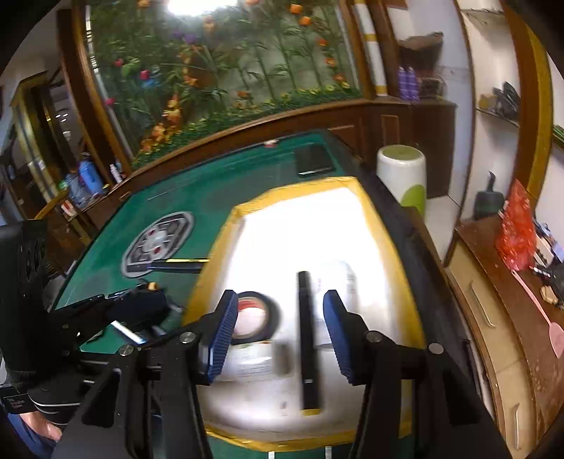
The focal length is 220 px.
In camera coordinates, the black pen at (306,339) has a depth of 6.6 in.
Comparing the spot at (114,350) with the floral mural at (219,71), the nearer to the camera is the spot at (114,350).
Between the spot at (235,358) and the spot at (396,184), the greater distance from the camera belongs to the spot at (396,184).
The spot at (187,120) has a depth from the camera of 47.9 in.
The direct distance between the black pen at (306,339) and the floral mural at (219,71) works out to 57.7 in.
